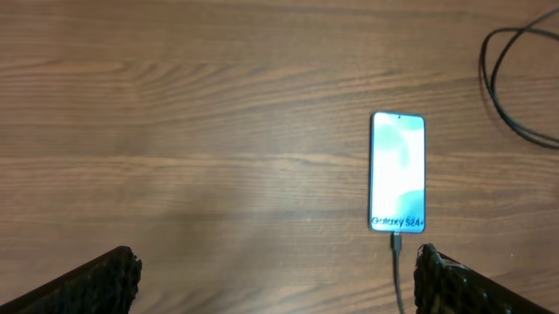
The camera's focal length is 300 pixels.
Need depth of the surface at x=95, y=117 from the camera. In mm, please. Use a full sentence. In camera coordinates, the surface at x=95, y=117 has a depth of 366 mm.
Checking: how far is the surface at x=423, y=270 from my camera right now? In mm, please. Use a full sentence. The distance from the camera to the surface at x=423, y=270 is 95 mm.
Need depth of the surface at x=134, y=64 from the camera. In mm, please. Use a full sentence. The range from the camera to the surface at x=134, y=64 is 381 mm.
Tell me the distance from the viewpoint to the surface at x=295, y=191. In mm, please. Use a full sentence. Along the camera's viewing axis, the surface at x=295, y=191 is 379 mm out.
Please tell me the depth of the surface at x=196, y=191 as seen from the camera. In mm, please. Use a full sentence. The distance between the camera and the surface at x=196, y=191 comes out to 366 mm.
Between the surface at x=423, y=270 and the surface at x=134, y=64, how far is it? In mm, please. Use a full sentence. In the real scene, the surface at x=134, y=64 and the surface at x=423, y=270 are separated by 401 mm, point to point.
